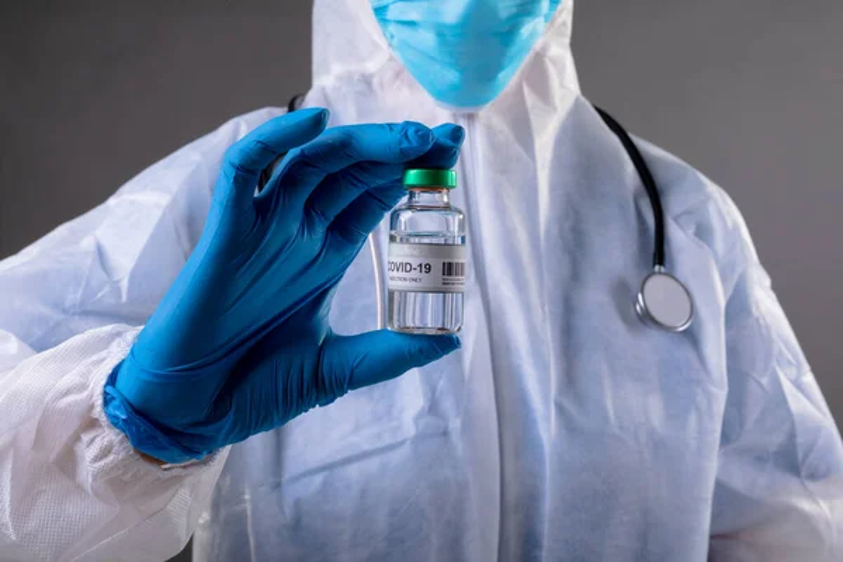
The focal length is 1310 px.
| the green vial cap located at (430,177) real-world length | 2.0 cm |
| the blue latex glove located at (273,290) physical width | 10.0 cm |
